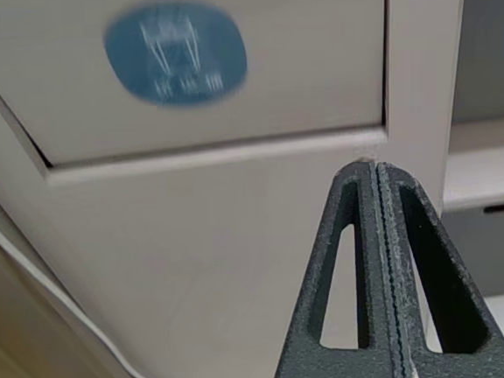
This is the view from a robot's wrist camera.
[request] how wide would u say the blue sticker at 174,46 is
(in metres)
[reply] 0.095
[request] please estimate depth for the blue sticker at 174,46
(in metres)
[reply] 0.395
